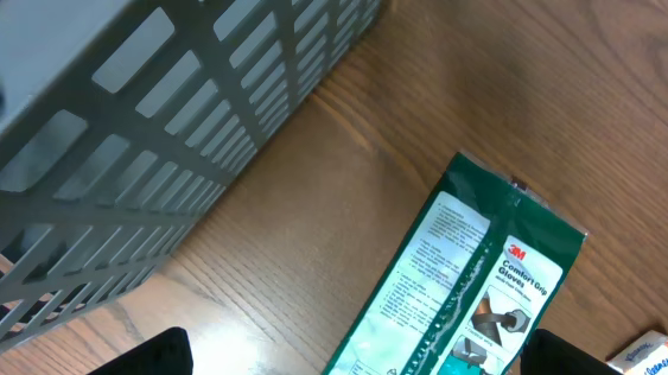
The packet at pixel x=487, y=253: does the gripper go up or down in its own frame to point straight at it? Down.
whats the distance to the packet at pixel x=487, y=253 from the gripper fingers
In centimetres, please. About 26.3 centimeters.
